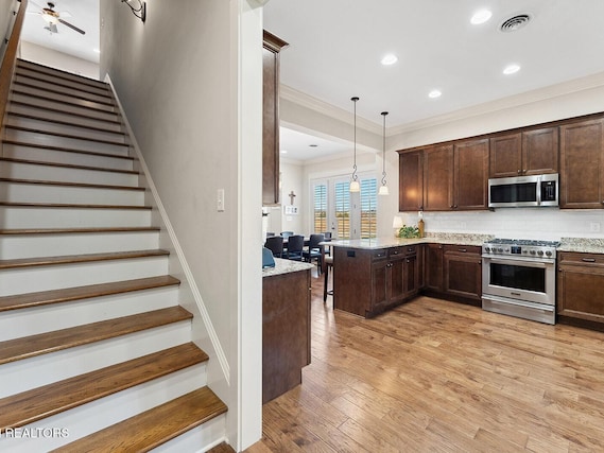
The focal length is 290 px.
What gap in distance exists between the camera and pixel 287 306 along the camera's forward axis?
2096 millimetres

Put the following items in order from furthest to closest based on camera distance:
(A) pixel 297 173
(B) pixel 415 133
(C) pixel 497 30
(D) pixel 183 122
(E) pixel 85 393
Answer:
(A) pixel 297 173
(B) pixel 415 133
(C) pixel 497 30
(D) pixel 183 122
(E) pixel 85 393

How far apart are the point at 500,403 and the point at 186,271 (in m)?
2.32

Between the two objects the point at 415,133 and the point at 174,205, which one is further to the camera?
the point at 415,133

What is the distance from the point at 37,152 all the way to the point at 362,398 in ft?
11.1

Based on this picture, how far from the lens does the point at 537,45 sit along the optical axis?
9.25 feet

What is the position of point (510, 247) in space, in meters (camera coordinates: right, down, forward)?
(2.65, 0.27, 3.63)

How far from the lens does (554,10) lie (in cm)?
234

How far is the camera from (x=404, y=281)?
4151 mm

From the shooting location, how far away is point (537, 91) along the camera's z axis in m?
3.78

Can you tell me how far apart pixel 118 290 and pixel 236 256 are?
2.88 ft

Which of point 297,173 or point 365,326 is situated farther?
point 297,173

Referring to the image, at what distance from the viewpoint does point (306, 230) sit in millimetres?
9151

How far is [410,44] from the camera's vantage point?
288 centimetres

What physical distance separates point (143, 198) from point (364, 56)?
106 inches

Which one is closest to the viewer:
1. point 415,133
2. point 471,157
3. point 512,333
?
point 512,333

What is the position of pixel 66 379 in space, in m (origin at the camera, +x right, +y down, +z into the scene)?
(-1.16, 0.76, 1.51)

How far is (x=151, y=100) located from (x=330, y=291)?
3.57 m

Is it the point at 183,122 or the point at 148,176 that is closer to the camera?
the point at 183,122

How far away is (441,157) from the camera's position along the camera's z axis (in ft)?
15.2

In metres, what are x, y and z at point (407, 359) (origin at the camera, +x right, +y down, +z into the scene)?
(0.94, 1.18, 2.59)

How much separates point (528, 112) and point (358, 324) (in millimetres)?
3689

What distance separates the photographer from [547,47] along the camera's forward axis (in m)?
2.85
